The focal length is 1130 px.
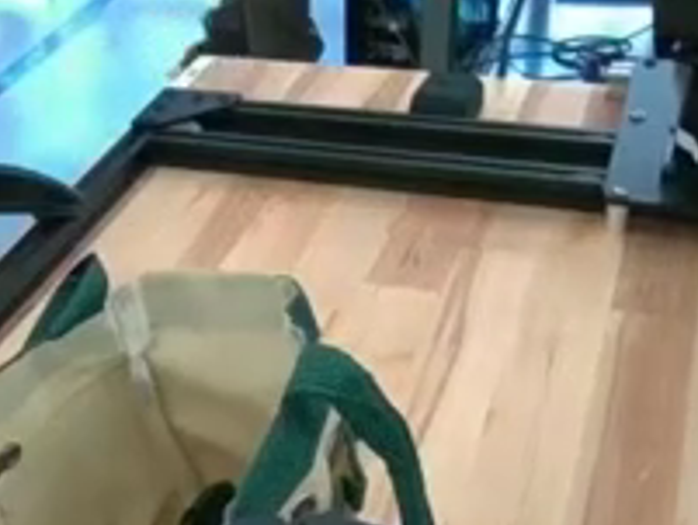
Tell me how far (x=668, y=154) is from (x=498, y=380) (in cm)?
21.9

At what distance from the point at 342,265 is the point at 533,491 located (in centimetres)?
20.8

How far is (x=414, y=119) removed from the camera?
79.0 centimetres

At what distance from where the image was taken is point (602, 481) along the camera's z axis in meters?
0.51

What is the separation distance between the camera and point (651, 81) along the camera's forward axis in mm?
813

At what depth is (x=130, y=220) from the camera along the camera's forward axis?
0.72 m

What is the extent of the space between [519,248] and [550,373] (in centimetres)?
12.0

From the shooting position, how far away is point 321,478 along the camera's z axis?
0.33 m

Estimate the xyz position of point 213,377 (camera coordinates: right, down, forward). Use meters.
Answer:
(-0.049, 0.041, 0.395)

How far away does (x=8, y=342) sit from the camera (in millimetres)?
602

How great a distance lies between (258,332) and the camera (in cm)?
38.5

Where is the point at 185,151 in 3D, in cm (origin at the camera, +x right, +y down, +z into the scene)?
(-11.4, -7.5, 77.4)

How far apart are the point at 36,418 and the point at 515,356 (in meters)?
0.29

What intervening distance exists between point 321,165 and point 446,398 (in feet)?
0.79

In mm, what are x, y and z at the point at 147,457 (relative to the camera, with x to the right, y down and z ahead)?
(-75, 72, 406)

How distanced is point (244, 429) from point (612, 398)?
0.23m

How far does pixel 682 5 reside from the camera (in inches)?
25.38

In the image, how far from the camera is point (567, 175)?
715mm
